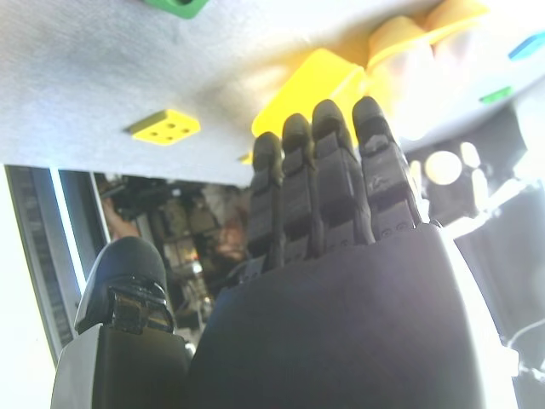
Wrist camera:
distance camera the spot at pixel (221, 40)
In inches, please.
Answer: approximately 6.7 inches
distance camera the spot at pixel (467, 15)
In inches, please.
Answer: approximately 7.1 inches
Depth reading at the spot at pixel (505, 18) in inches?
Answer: approximately 9.5 inches
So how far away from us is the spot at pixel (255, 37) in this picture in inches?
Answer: approximately 6.9 inches
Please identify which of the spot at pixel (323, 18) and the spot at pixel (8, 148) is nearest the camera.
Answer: the spot at pixel (323, 18)
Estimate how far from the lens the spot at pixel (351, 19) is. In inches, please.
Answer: approximately 7.3 inches
